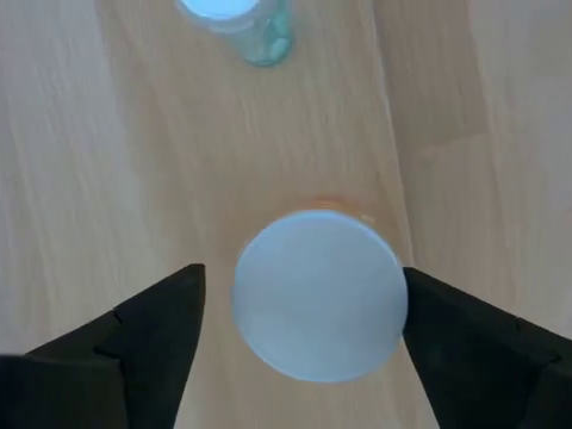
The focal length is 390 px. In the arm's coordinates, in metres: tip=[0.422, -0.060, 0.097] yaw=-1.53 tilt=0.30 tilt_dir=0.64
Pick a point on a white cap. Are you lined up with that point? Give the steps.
White cap: at (319, 296)
Going straight down, the gripper lands at: (302, 285)
Gap right in the picture ≈ 0.006 m
Gap up in the picture ≈ 0.001 m
Picture right, in the arm's axes = (cos(yaw), sin(yaw)) = (cos(-1.53), sin(-1.53)) = (0.041, -0.999)
Picture up, in the arm's axes = (-sin(yaw), cos(yaw)) = (0.999, 0.041)
Move = gap right × picture right + gap up × picture up = 0.006 × (0.041, -0.999) + 0.001 × (0.999, 0.041) = (0.001, -0.006) m
Target = tip + move = (0.422, -0.060) + (0.001, -0.006) = (0.423, -0.066) m
Distance to move = √(0.001² + (-0.006)²) = 0.006 m
Lined up (within 0.02 m)? 0.006 < 0.02, so yes
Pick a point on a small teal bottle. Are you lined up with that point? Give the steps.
Small teal bottle: at (243, 24)
Going straight down, the gripper lands at: (302, 285)
Gap right in the picture ≈ -0.016 m
Gap up in the picture ≈ 0.073 m
Picture right, in the arm's axes = (cos(yaw), sin(yaw)) = (cos(-1.53), sin(-1.53)) = (0.041, -0.999)
Picture up, in the arm's axes = (-sin(yaw), cos(yaw)) = (0.999, 0.041)
Move = gap right × picture right + gap up × picture up = -0.016 × (0.041, -0.999) + 0.073 × (0.999, 0.041) = (0.072, 0.019) m
Target = tip + move = (0.422, -0.060) + (0.072, 0.019) = (0.494, -0.041) m
Distance to move = √(0.072² + 0.019²) = 0.074 m
Lined up (within 0.02 m)? 0.074 ≥ 0.02, so no
